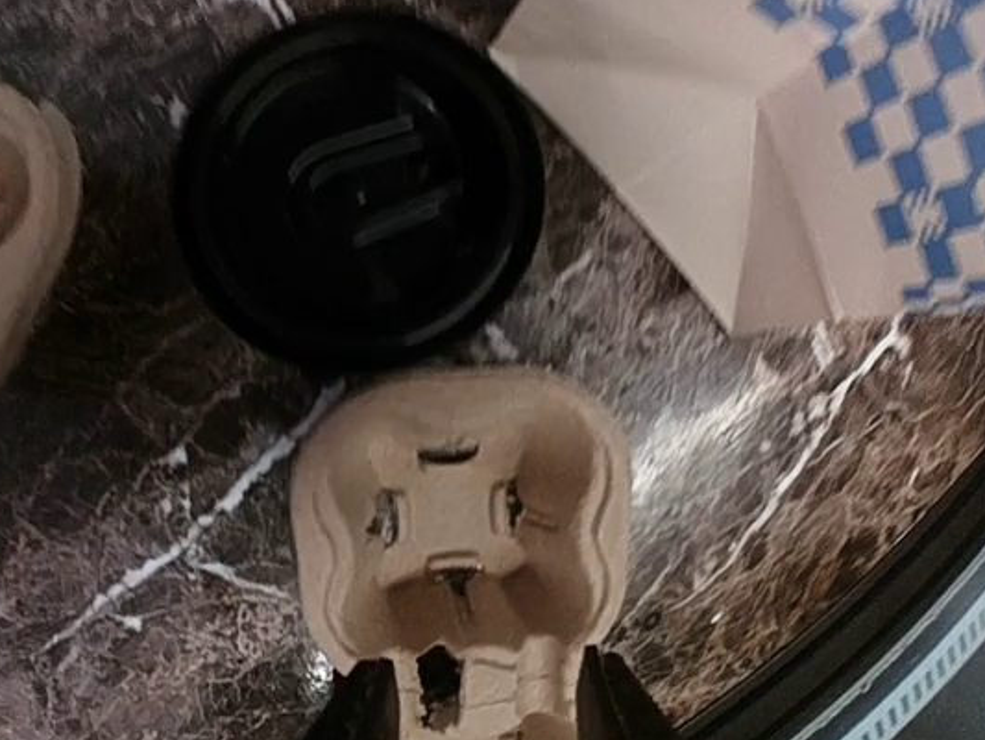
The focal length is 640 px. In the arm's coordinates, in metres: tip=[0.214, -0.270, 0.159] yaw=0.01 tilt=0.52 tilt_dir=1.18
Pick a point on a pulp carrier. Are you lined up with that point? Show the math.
Pulp carrier: at (453, 513)
Going straight down, the gripper lands at: (405, 521)
Error right in the picture: about 0.017 m
Error up in the picture: about 0.002 m
Picture right, in the arm's axes = (cos(yaw), sin(yaw)) = (cos(0.01), sin(0.01)) = (1.000, 0.010)
Picture up, in the arm's axes = (-sin(yaw), cos(yaw)) = (-0.010, 1.000)
Move = error right * picture right + error up * picture up = 0.017 * (1.000, 0.010) + 0.002 * (-0.010, 1.000) = (0.017, 0.002) m
Goal = tip + move = (0.214, -0.270) + (0.017, 0.002) = (0.231, -0.268) m
Length of the move = sqrt(0.017^2 + 0.002^2) = 0.017 m
Lined up (within 0.02 m)? 0.017 < 0.02, so yes
